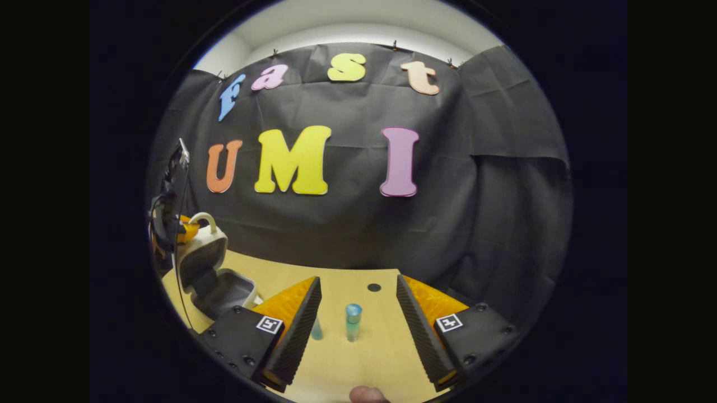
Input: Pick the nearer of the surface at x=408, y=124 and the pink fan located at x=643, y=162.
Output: not in view
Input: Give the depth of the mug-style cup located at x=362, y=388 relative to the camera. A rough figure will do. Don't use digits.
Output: not found
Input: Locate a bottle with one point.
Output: x=353, y=322
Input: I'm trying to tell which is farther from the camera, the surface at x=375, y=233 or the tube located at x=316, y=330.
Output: the surface at x=375, y=233
